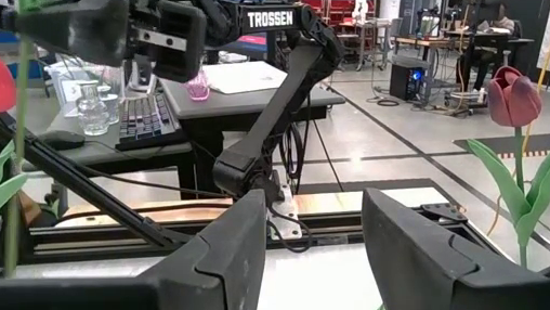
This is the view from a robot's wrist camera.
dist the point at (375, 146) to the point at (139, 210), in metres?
3.05 m.

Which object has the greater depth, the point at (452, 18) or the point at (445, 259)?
The point at (452, 18).

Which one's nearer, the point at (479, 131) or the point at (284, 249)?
The point at (284, 249).

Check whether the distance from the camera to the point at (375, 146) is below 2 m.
No.

